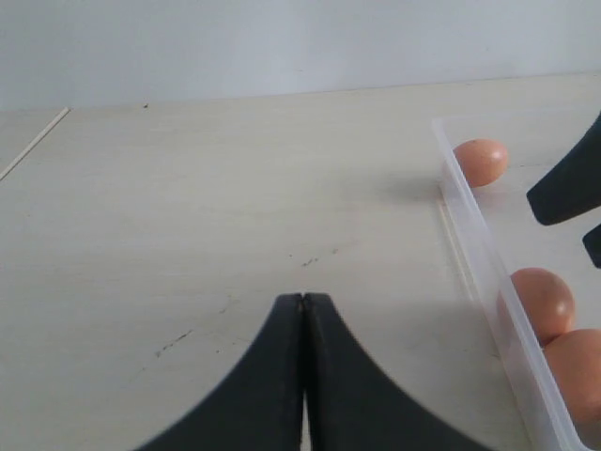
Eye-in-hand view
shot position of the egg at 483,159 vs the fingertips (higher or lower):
higher
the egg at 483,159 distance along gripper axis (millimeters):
294
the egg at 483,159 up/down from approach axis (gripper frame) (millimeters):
34 down
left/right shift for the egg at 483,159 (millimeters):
160 right
